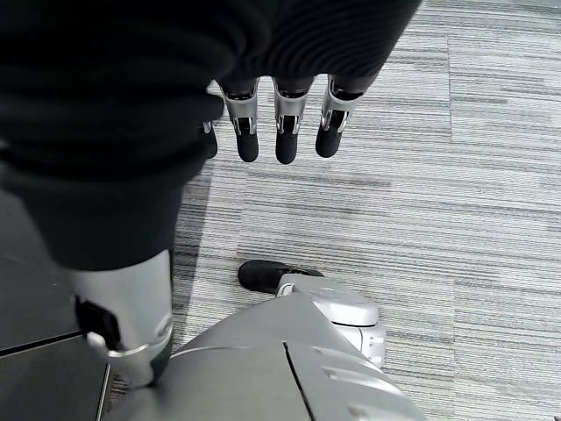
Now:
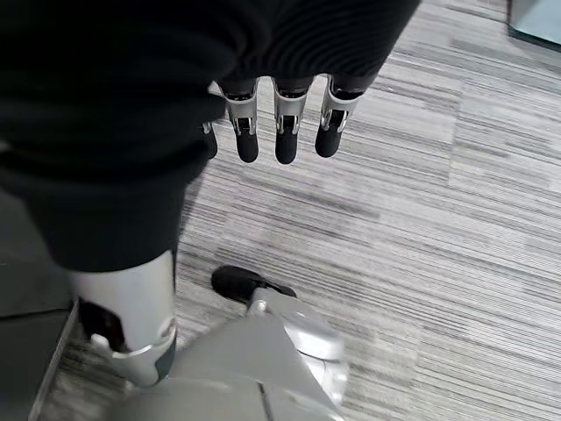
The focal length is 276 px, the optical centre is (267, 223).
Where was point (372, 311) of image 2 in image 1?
[402, 277]
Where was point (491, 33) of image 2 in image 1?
out of view
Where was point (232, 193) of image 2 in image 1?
[242, 189]
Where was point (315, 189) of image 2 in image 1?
[322, 170]
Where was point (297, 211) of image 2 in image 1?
[309, 195]
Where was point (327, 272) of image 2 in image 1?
[350, 248]
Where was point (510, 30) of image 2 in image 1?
out of view
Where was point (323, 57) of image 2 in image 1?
on the gripper
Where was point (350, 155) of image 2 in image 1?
[351, 131]
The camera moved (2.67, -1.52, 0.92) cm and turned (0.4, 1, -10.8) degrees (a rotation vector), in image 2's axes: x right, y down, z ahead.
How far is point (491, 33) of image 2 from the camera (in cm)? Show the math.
In image 1: out of view, so can't triangulate
Depth by eye ≈ 69.8 cm
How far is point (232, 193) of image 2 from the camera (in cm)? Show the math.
In image 1: (242, 189)
Lens distortion: small
Without the rotation = (242, 189) rotated by (-0.4, -1, 10.8) degrees = (244, 186)
Shift in x = 244 − 232 = 12 px
Pixels from centre = 244 − 267 = -23 px
Depth = (focal length × move right − pixels from centre × move ahead) ÷ shift = (276 × 2.67 − (-23) × 0.92) ÷ 12 = (736.92 − (-21.16)) ÷ 12 = 758.08 ÷ 12 = 63.2 cm
